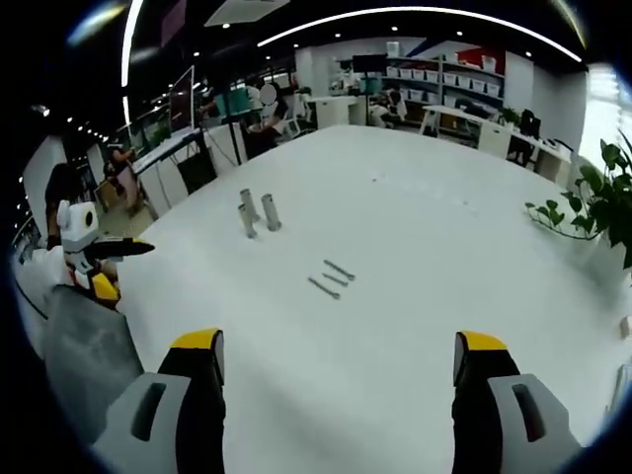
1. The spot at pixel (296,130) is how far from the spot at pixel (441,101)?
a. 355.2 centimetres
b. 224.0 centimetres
a
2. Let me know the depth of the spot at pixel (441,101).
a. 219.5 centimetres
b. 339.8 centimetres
b
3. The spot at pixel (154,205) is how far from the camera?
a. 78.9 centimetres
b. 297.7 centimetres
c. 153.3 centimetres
c
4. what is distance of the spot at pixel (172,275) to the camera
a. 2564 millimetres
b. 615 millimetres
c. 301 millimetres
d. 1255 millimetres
c
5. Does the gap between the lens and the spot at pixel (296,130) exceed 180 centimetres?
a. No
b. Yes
b
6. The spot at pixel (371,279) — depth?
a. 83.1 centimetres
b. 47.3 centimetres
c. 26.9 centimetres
c
